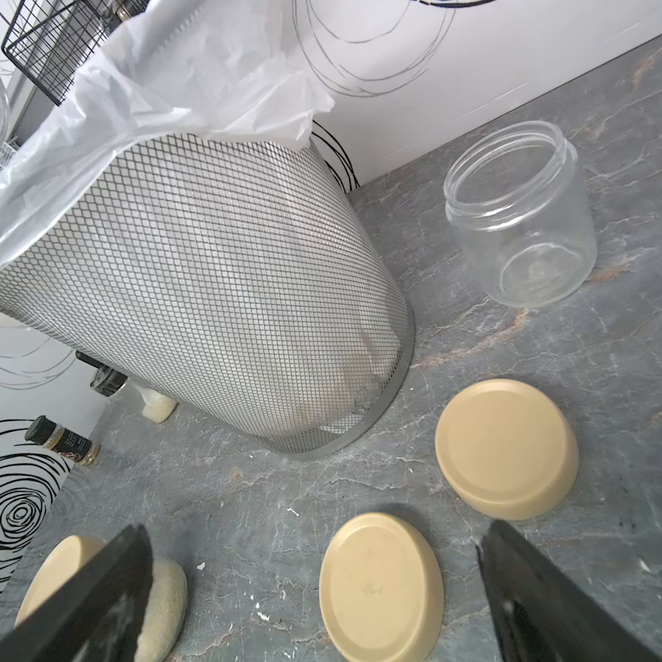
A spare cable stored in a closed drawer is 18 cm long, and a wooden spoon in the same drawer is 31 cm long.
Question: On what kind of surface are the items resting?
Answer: A grey, marble-patterned surface with pale veins

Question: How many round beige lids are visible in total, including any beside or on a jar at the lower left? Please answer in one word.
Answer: Three

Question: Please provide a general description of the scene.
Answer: A silver mesh bin with a white plastic liner stands beside a clear, open jar and some round beige lids. Small dark-capped bottles are visible in the background, near a white wall with black line patterns. Two dark gripper fingers appear at the lower edge of the view.

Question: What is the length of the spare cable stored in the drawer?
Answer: The spare cable is 18 cm long.

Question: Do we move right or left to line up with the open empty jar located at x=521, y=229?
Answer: right

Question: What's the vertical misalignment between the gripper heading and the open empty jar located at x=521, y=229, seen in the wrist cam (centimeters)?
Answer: up 3.5

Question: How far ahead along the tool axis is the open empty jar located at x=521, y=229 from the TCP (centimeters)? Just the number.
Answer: 17.8

